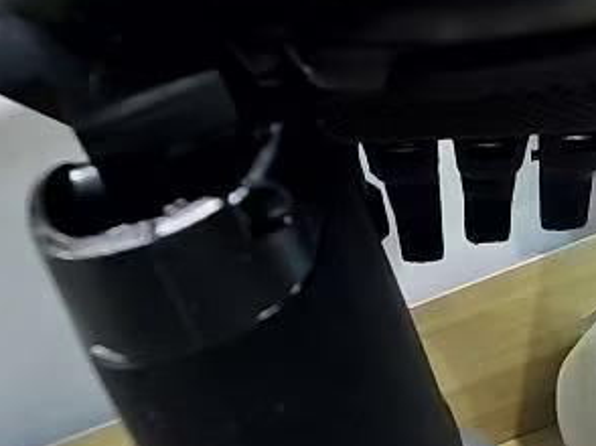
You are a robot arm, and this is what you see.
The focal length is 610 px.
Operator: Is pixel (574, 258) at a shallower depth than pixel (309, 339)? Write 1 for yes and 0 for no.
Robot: 0
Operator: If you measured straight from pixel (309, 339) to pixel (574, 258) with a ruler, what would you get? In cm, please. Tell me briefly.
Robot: Around 22 cm, point to point.
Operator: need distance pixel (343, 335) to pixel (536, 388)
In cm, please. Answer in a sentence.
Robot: My estimate is 22 cm.
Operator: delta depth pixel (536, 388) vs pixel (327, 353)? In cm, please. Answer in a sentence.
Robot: Pixel (536, 388) is farther by 18 cm.
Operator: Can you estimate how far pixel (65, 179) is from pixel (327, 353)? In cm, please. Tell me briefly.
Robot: Approximately 3 cm.
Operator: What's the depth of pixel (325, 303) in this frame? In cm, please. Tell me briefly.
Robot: Around 6 cm.
